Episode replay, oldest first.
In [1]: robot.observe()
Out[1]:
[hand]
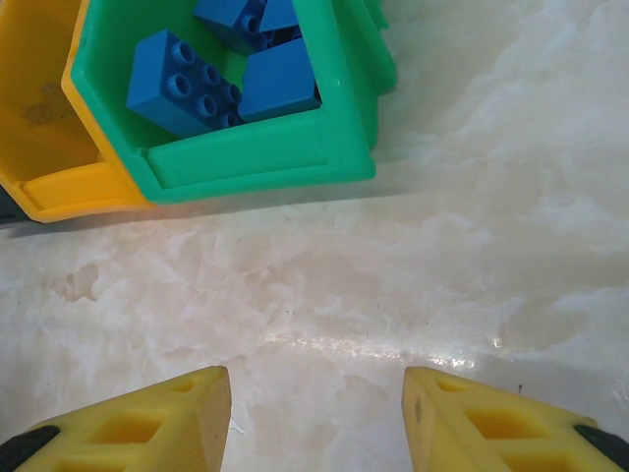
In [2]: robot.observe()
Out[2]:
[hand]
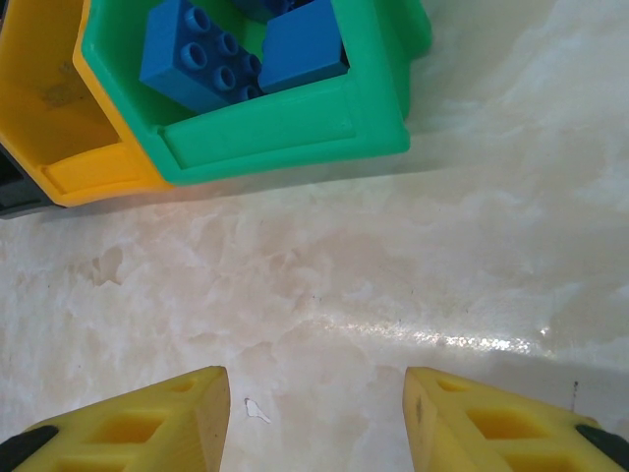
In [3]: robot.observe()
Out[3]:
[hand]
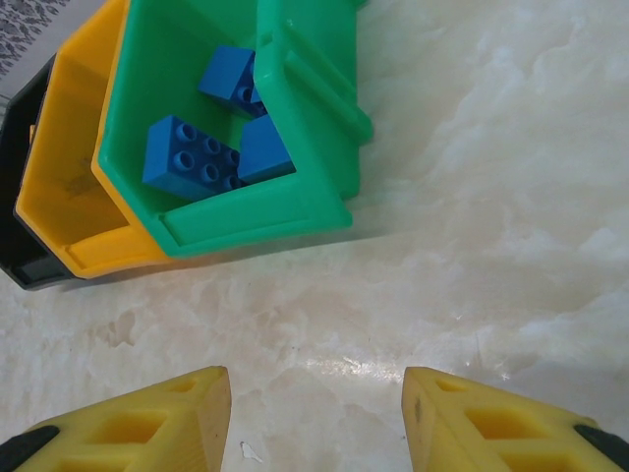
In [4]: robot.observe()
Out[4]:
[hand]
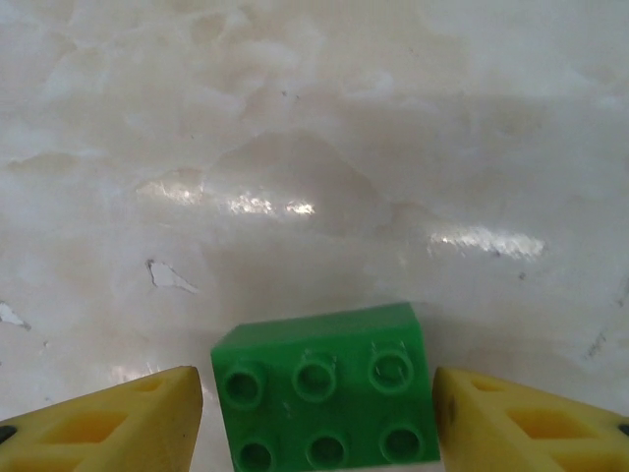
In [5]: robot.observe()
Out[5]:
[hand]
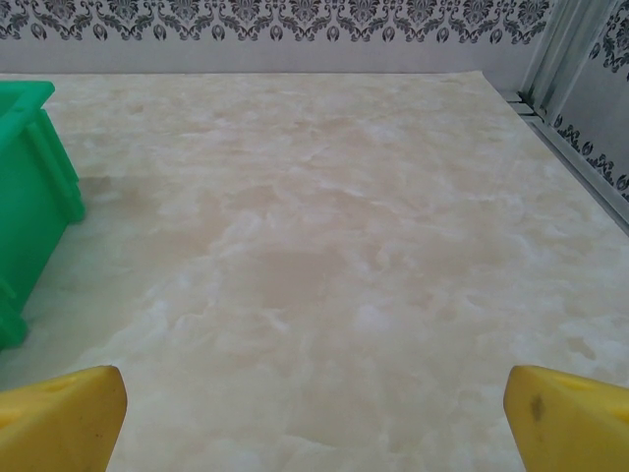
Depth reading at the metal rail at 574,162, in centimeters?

Close to 38 centimeters.

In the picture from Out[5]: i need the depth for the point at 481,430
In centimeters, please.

The depth is 17 centimeters.

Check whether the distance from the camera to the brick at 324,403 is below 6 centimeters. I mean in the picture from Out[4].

no

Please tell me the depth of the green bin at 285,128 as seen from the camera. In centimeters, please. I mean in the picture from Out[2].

The depth is 14 centimeters.

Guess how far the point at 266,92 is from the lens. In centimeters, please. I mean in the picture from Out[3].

It's about 14 centimeters away.

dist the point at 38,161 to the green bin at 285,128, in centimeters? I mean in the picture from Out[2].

19 centimeters

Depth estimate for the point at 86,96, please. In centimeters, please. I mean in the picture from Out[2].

Around 26 centimeters.

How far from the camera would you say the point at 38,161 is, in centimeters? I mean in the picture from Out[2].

I'd say 24 centimeters.

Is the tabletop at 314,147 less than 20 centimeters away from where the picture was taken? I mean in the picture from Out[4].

yes

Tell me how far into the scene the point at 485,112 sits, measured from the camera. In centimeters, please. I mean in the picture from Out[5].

Close to 38 centimeters.

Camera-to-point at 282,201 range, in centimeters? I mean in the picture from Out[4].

Approximately 10 centimeters.

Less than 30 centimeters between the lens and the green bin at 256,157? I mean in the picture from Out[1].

yes

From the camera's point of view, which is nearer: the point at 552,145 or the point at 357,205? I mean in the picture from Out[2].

The point at 552,145 is in front.

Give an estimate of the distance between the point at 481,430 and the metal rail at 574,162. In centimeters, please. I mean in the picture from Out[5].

It's about 32 centimeters.

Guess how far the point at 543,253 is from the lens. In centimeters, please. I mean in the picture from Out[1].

I'd say 13 centimeters.

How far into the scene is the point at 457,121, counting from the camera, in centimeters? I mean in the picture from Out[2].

I'd say 15 centimeters.

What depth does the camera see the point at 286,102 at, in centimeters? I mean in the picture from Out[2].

It's roughly 14 centimeters from the lens.

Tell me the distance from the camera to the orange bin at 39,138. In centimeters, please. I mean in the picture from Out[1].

25 centimeters.

